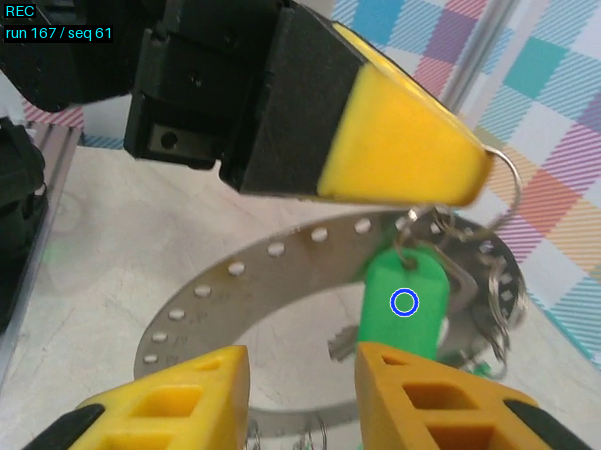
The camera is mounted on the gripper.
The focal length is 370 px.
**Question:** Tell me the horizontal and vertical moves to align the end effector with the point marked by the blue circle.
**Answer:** To center the point marked by the blue circle on the tool axis, the gripper moves 2.7 cm to the right and 1.2 cm up.

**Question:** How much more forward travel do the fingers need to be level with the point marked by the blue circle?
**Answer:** Only counting the approach direction, the point marked by the blue circle is forward of the fingertip plane by 1.0 cm.

